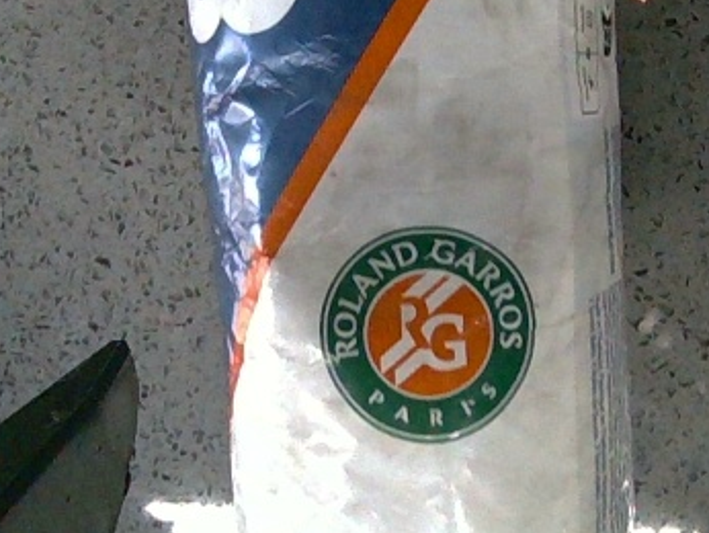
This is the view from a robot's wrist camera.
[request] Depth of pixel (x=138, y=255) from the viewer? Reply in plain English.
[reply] The camera's distance to pixel (x=138, y=255) comes out to 203 millimeters.
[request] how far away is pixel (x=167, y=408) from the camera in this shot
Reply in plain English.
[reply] Pixel (x=167, y=408) appears at a camera distance of 209 millimeters.
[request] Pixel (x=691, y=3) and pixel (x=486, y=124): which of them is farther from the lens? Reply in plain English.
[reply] Depth comparison of pixel (x=691, y=3) and pixel (x=486, y=124): the farther is pixel (x=691, y=3).
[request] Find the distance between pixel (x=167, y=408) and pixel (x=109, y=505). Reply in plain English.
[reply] The Euclidean distance from pixel (x=167, y=408) to pixel (x=109, y=505) measures 113 millimeters.
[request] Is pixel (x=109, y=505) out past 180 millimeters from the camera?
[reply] No.
